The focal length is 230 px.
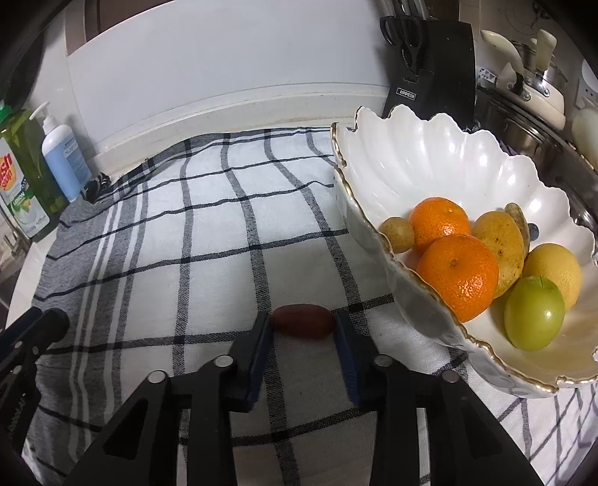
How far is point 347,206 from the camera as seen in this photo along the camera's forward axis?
9.6 centimetres

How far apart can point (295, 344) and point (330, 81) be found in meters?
0.382

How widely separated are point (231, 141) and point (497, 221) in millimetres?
297

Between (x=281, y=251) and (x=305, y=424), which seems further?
(x=281, y=251)

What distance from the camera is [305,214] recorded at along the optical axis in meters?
0.184

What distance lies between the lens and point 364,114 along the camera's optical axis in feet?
0.553

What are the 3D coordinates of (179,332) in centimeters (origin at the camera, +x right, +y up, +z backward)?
(-7.6, -4.7, -12.4)

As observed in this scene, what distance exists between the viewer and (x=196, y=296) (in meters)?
0.140

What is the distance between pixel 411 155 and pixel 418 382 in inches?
8.37

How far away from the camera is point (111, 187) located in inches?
8.40

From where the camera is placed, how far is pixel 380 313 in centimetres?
13.2

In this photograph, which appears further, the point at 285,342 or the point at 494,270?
the point at 285,342

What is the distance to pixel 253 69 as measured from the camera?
0.824 feet

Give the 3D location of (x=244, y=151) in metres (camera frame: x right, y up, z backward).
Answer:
(-0.070, 0.129, -0.253)

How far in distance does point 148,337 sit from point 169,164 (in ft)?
0.733

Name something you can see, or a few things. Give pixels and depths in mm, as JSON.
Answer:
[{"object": "bowl", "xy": [422, 165], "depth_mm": 206}, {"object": "red date", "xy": [302, 326], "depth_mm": 115}]

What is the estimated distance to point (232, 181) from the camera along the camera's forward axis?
8.55 inches

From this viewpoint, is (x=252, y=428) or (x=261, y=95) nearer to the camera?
(x=252, y=428)
